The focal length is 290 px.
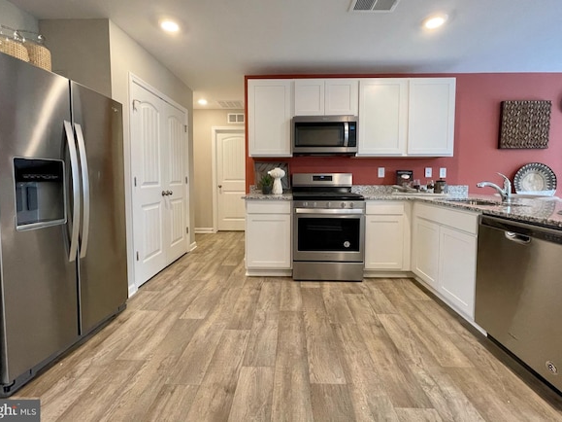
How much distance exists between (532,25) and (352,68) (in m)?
1.63

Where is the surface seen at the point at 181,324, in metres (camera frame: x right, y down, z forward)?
(-0.75, 0.85, 2.20)

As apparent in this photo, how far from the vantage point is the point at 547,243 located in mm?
1418

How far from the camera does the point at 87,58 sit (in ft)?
8.10

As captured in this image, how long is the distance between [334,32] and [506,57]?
2.01m

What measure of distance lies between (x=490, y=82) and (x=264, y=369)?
4.14m

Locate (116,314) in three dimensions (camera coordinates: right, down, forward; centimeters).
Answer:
(-130, 82, 234)

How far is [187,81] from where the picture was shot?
13.2 ft

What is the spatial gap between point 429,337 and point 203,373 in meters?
1.50

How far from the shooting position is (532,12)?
7.62 feet

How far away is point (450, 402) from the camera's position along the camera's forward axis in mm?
1420

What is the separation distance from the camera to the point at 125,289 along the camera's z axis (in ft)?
7.83

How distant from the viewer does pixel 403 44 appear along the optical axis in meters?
2.87

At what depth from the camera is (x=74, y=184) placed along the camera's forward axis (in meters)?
1.71

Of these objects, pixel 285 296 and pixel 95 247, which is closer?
pixel 95 247

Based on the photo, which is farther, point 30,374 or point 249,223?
point 249,223

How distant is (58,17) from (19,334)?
2451mm

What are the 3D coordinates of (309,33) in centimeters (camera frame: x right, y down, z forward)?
(26, -161, 267)

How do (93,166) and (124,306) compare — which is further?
(124,306)

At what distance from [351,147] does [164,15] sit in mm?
2180

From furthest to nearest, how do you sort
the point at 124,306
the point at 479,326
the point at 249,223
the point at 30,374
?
the point at 249,223, the point at 124,306, the point at 479,326, the point at 30,374

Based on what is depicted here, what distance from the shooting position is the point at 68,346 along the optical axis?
179 cm

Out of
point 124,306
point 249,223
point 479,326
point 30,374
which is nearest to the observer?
point 30,374
